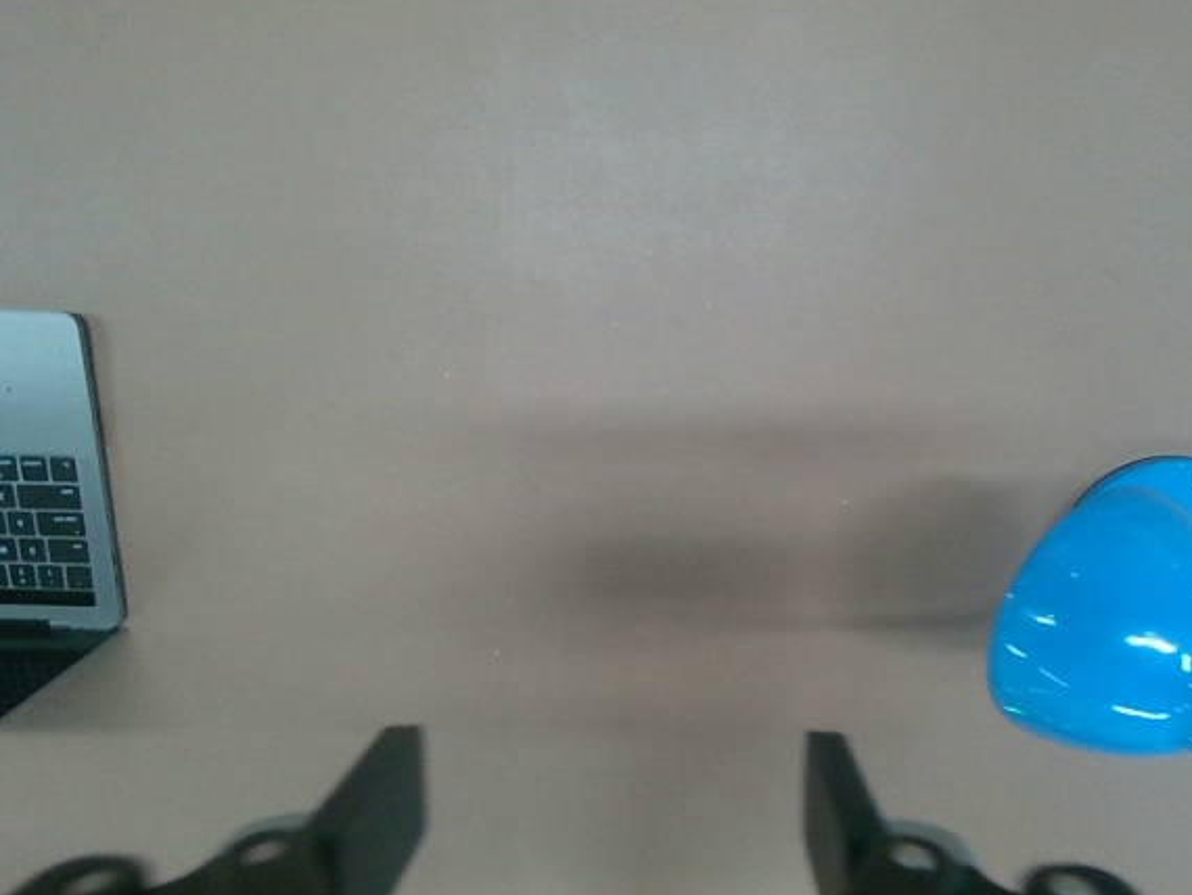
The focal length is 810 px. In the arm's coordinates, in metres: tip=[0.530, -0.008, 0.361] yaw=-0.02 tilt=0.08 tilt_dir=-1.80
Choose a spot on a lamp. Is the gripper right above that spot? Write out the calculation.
Lamp: pixel (1132, 647)
Where the gripper would land: (661, 449)
Gap right in the image ≈ 0.177 m
Gap up in the image ≈ -0.033 m
Image right, in the arm's axes = (cos(yaw), sin(yaw)) = (cos(-0.02), sin(-0.02)) = (1.000, -0.020)
Image up, in the arm's axes = (-sin(yaw), cos(yaw)) = (0.020, 1.000)
Move = gap right × image right + gap up × image up = 0.177 × (1.000, -0.020) + (-0.033) × (0.020, 1.000) = (0.176, -0.037) m
Target = tip + move = (0.530, -0.008) + (0.176, -0.037) = (0.706, -0.045) m
Distance to move = √(0.176² + (-0.037)²) = 0.180 m
Lined up (within 0.02 m)? 0.180 ≥ 0.02, so no
